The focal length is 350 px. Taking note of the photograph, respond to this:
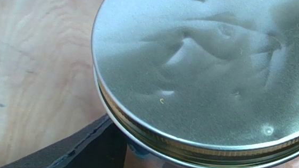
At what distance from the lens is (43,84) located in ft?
0.56

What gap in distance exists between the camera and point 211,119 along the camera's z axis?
0.09 meters

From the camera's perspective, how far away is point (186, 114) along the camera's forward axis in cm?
8.9

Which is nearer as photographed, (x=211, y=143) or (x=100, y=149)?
(x=211, y=143)

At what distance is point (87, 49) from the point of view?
0.612ft

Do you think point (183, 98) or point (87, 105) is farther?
point (87, 105)

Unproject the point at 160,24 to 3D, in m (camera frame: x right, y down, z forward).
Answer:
(0.004, -0.018, 0.106)

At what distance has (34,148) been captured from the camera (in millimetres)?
155

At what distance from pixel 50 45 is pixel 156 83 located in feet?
0.34

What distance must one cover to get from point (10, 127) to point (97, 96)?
38 mm

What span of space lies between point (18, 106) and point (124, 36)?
0.08 meters

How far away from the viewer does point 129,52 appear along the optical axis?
4.00 inches

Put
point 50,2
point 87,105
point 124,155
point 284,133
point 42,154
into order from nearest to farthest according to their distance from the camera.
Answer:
point 284,133
point 42,154
point 124,155
point 87,105
point 50,2

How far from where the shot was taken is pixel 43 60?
179 mm

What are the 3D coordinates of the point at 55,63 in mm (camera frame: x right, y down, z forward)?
(-44, -10, 179)

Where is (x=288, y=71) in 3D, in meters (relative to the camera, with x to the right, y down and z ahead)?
(0.039, -0.004, 0.092)

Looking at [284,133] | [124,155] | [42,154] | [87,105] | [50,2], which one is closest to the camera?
[284,133]

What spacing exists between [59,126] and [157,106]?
82 millimetres

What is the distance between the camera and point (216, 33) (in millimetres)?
101

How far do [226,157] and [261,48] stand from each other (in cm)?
3.3

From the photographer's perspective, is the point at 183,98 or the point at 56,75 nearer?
the point at 183,98

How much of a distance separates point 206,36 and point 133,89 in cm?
2.7

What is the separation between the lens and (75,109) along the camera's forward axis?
6.59 inches
